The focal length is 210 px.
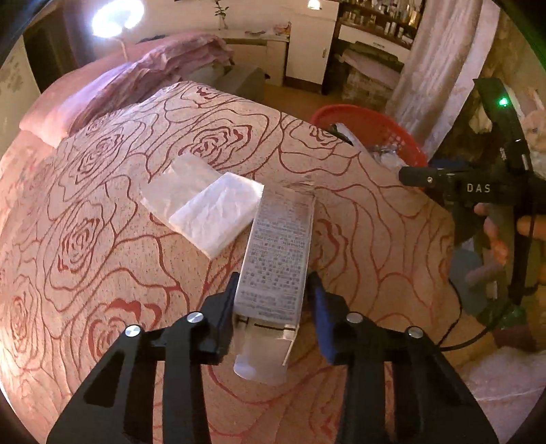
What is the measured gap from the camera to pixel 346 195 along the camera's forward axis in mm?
167

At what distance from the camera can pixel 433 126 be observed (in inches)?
23.25

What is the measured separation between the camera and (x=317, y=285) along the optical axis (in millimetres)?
103

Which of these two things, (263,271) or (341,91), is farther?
(341,91)

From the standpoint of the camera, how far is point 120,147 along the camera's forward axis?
0.185m

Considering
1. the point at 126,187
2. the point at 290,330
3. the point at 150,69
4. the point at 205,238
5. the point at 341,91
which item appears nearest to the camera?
the point at 290,330

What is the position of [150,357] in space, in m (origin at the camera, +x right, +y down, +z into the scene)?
(-0.047, 0.052, 0.059)

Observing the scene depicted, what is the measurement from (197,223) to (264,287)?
0.061 metres

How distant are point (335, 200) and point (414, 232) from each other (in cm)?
7.9

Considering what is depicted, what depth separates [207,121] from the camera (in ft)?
0.677

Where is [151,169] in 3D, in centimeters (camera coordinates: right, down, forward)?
(-11.2, -4.9, 16.9)

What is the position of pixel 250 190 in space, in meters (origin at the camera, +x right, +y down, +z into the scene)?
(-0.015, -0.021, 0.142)

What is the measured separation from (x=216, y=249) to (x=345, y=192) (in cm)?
11.3

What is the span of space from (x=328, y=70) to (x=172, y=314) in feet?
5.507

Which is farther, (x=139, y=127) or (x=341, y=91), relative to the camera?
(x=341, y=91)

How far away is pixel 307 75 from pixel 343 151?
1.460m

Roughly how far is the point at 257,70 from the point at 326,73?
62.6 centimetres

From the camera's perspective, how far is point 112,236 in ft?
0.439

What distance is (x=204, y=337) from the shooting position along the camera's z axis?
0.068 meters

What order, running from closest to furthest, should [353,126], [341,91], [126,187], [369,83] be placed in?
[126,187] < [353,126] < [369,83] < [341,91]

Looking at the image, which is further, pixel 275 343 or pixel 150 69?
pixel 150 69

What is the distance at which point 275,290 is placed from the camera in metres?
0.096

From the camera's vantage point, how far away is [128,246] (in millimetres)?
131
